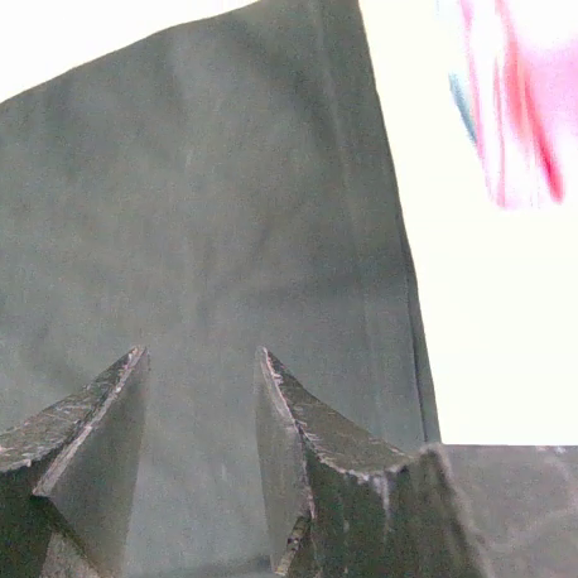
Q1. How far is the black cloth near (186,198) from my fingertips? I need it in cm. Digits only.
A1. 9.3

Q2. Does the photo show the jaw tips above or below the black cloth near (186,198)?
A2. below

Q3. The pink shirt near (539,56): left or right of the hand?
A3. right

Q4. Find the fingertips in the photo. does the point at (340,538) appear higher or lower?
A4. lower

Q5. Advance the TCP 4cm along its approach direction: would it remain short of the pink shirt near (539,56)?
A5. no

